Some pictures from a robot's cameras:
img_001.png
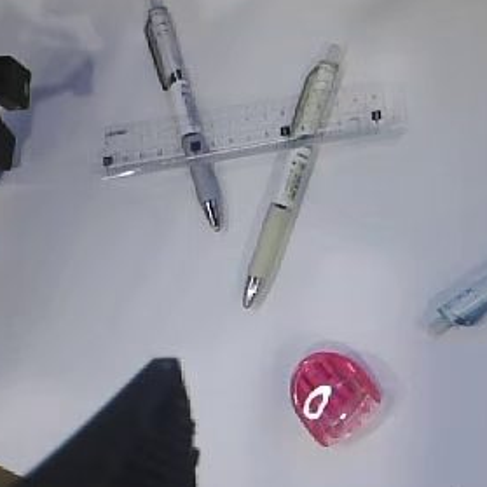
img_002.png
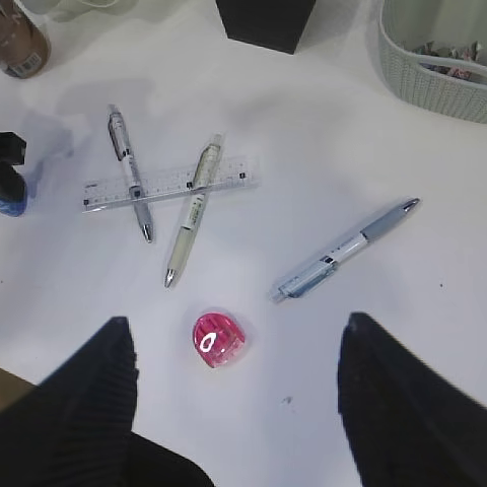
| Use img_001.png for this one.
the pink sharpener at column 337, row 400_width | 4.1 cm |
